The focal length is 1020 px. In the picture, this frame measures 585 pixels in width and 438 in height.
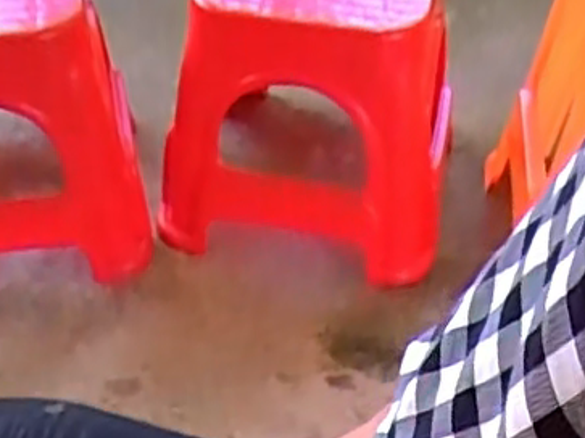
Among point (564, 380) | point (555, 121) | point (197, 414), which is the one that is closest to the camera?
point (564, 380)

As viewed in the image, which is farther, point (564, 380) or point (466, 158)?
point (466, 158)

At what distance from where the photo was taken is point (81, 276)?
116.2cm

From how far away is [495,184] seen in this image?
1.387 metres

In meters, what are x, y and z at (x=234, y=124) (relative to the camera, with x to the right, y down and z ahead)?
(-0.081, -0.131, 1.426)

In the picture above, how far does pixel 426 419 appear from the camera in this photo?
300 mm

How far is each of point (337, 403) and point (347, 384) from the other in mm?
29

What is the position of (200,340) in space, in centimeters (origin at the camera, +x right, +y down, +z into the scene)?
(-10.2, 13.6, 113.0)

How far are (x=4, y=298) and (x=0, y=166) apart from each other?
10.52 inches

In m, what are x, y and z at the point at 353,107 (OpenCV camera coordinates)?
(0.071, -0.129, 1.177)

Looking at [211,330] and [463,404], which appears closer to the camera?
[463,404]

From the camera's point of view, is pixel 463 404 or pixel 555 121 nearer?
pixel 463 404

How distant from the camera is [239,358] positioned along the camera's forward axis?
1106 mm

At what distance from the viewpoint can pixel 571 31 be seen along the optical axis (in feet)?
4.028

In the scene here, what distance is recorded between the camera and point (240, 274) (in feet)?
3.946

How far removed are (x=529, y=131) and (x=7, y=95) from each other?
642 mm

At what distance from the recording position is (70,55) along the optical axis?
3.378 ft

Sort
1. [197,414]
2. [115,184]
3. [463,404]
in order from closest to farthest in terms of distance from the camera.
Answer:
[463,404] → [197,414] → [115,184]

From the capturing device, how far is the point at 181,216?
119.8cm

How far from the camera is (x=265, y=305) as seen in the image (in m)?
1.164

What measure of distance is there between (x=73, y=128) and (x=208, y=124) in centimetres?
14.7

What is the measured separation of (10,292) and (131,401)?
0.196 metres
